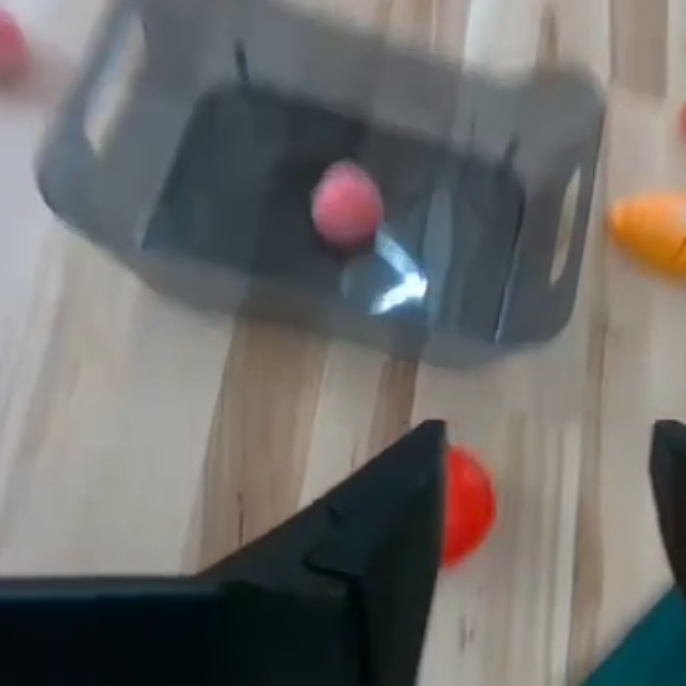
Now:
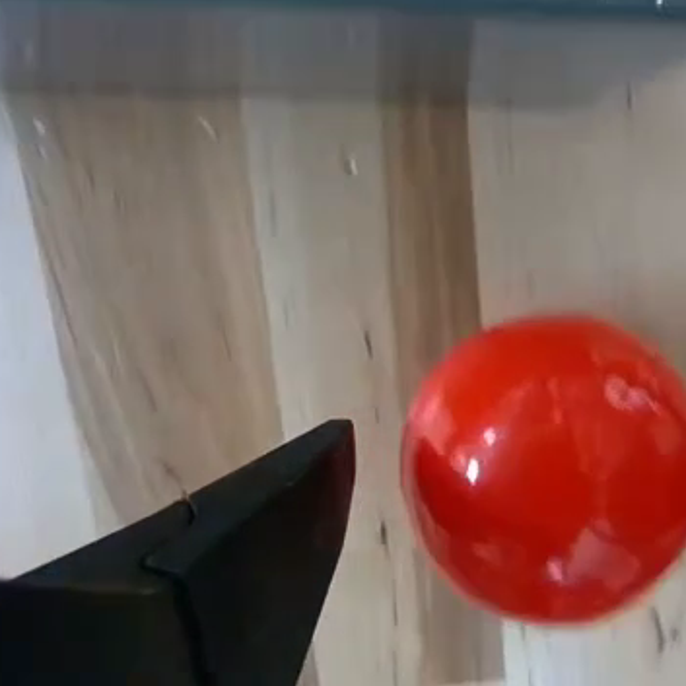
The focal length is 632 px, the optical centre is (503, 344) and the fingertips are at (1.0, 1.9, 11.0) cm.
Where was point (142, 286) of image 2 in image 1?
[260, 409]
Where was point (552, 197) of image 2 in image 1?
[445, 404]
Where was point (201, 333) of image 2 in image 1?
[280, 433]
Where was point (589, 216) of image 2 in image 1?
[459, 415]
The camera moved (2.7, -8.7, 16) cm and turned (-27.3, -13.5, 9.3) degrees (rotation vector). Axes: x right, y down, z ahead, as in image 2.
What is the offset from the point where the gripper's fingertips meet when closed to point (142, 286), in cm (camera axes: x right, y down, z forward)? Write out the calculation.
Match in image 1: (260, 409)
Lens distortion: small
With the camera's turn undone = (260, 409) rotated by (27.3, 13.5, -9.3) degrees = (402, 129)
Parallax in x = 402 - 142 = 260 px
Pixels from centre = 402 - 503 = -101 px
Depth = (focal length * move right - pixels from centre * move ahead) / parallax = (632 * 2.7 - (-101) * 16) / 260 = (1706.4 - (-1616)) / 260 = 3322.4 / 260 = 12.8 cm
Right of the camera = (x - centre x) * depth / focal length = (142 - 503) * 12.8 / 632 = -7.3 cm
Down from the camera = (y - centre y) * depth / focal length = (286 - 344) * 12.8 / 632 = -1.2 cm
From the fingertips = (right, down, depth) - fingertips = (-7.3, -1.2, 12.8) - (1.0, 1.9, 11.0) = (-8.3, -3.1, 1.8) cm
Is that point where the fingertips would close? no
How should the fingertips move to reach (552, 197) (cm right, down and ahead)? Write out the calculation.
Match in image 1: (445, 404)
Lens distortion: small
With the camera's turn undone = (445, 404) rotated by (27.3, 13.5, -9.3) degrees = (583, 86)
Parallax in y = 86 - 197 = -111 px
Pixels from centre = 86 - 344 = -258 px
Depth = (focal length * move down - pixels from centre * move ahead) / parallax = (632 * (-8.7) - (-258) * 16) / (-111) = (-5498.4 - (-4128)) / (-111) = -1370.4 / (-111) = 12.3 cm
Right of the camera = (x - centre x) * depth / focal length = (552 - 503) * 12.3 / 632 = 1.0 cm
Down from the camera = (y - centre y) * depth / focal length = (197 - 344) * 12.3 / 632 = -2.9 cm
From the fingertips = (right, down, depth) - fingertips = (1.0, -2.9, 12.3) - (1.0, 1.9, 11.0) = (0.0, -4.8, 1.3) cm
Is that point where the fingertips would close? no
